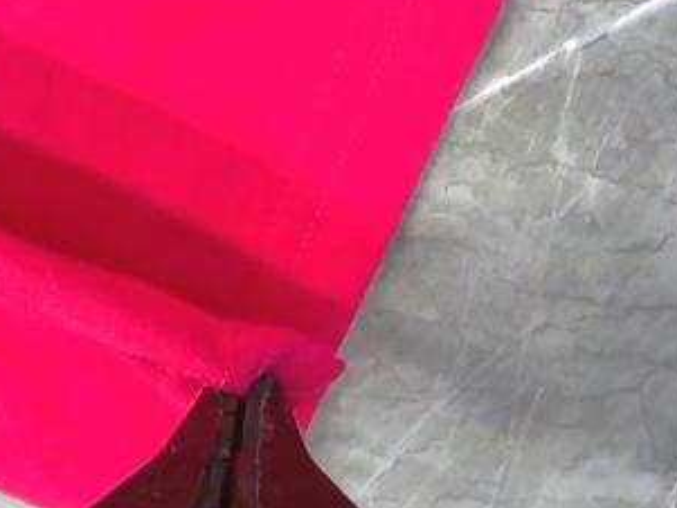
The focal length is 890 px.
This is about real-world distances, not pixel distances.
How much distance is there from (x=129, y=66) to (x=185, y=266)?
0.127 ft

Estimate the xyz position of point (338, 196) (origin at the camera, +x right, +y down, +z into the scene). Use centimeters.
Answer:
(0.0, -1.0, 16.4)

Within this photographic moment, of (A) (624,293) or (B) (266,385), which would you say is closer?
(B) (266,385)

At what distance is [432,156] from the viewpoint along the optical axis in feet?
0.538

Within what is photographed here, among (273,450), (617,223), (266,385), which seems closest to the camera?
(273,450)

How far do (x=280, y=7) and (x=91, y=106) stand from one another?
0.124ft

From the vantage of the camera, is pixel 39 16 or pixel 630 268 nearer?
pixel 39 16

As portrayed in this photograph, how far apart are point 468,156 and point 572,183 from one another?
0.020 m

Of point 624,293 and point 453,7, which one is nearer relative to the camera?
point 453,7

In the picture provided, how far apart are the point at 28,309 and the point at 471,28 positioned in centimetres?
9.9

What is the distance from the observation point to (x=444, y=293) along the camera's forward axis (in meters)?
0.175

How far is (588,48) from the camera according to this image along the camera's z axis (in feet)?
0.515

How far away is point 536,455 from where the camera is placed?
0.624 ft

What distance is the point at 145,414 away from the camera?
185mm

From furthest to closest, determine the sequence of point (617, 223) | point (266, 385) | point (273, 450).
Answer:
point (617, 223) → point (266, 385) → point (273, 450)

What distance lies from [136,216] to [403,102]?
5.3cm

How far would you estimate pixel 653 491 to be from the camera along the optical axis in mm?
194

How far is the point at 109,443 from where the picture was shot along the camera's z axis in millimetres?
188

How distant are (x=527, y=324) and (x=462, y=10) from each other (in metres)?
0.063

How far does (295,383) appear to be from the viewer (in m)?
0.175

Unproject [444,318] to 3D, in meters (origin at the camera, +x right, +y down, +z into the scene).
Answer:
(0.021, 0.013, 0.177)

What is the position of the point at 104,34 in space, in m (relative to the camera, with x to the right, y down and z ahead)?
(-0.040, -0.038, 0.151)

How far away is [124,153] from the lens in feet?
0.524
